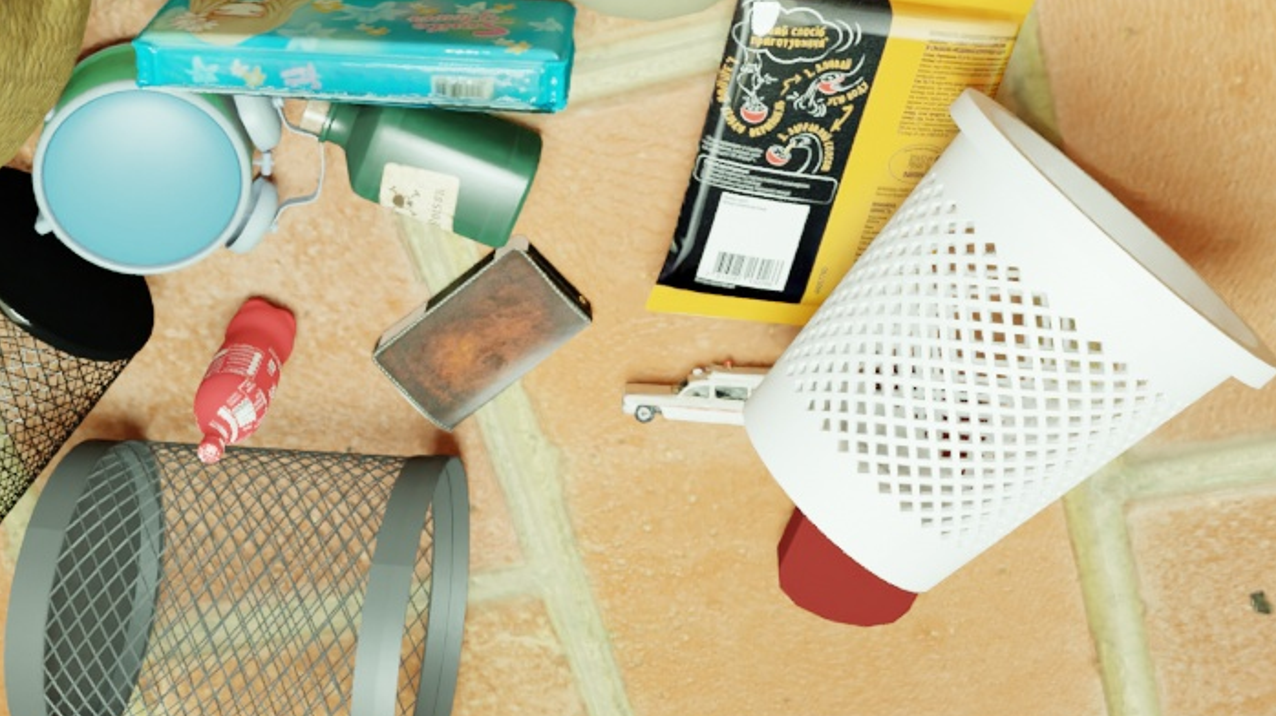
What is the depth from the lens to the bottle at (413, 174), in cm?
93.5
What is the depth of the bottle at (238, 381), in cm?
96.9
